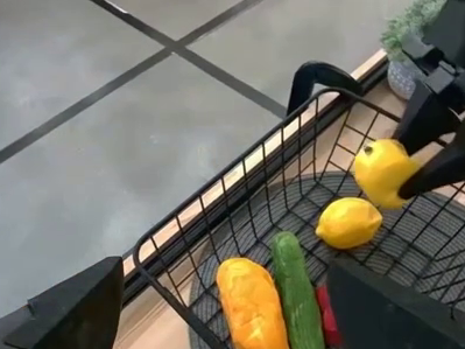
### In this view, is the cucumber located to the right of the fingertips?
(A) Yes (B) No
(A)

### Relative to the orange fruit at (252, 315), how far left/right, up/down and forward/back is the cucumber at (301, 318), using the camera's directions?
(A) 4.7 cm left, then 0.6 cm down, then 1.3 cm forward (B) 4.7 cm right, then 0.6 cm down, then 1.3 cm forward
(B)

